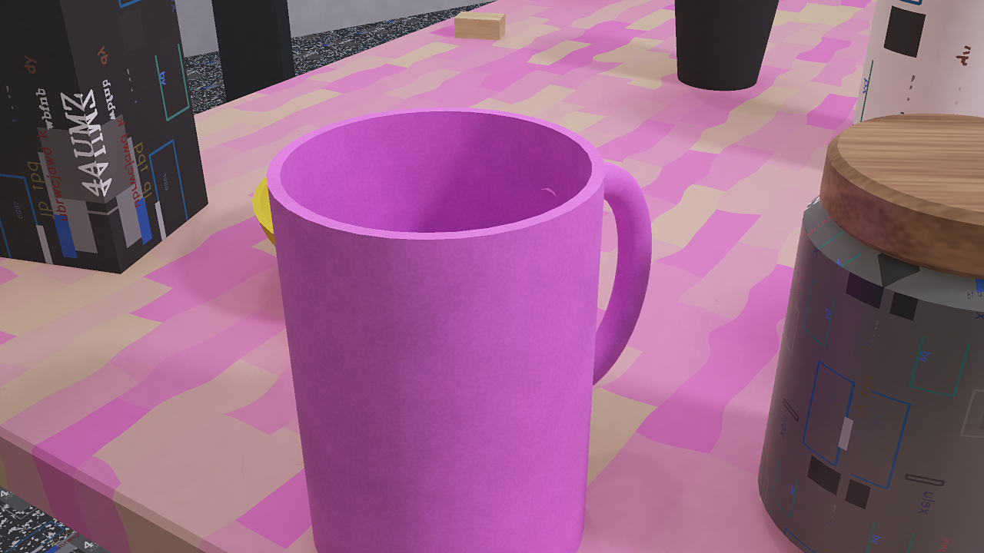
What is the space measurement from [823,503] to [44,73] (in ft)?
1.004

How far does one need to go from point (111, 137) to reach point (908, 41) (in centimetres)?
35.4

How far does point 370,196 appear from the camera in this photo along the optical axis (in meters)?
0.254

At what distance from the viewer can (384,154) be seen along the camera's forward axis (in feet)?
0.823

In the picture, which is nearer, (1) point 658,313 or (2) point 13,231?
(1) point 658,313

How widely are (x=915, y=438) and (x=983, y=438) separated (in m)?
0.014

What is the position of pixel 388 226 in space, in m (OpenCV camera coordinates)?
(-0.029, -0.014, 0.261)

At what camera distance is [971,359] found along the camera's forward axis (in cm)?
20.1

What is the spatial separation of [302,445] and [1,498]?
1.367 meters

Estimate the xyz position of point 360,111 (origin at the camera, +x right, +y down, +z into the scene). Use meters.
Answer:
(-0.079, -0.099, 0.565)

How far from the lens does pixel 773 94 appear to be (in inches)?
23.26

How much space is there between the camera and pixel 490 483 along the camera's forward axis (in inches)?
8.56

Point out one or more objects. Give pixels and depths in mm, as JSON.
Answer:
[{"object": "block", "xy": [480, 25], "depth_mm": 698}]

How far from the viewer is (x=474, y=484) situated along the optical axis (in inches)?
8.51

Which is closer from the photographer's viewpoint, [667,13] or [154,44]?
[154,44]

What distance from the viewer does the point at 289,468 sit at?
287mm

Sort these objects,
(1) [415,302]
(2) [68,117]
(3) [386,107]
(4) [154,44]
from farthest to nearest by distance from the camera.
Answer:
1. (3) [386,107]
2. (4) [154,44]
3. (2) [68,117]
4. (1) [415,302]

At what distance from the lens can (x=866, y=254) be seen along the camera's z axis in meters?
0.210
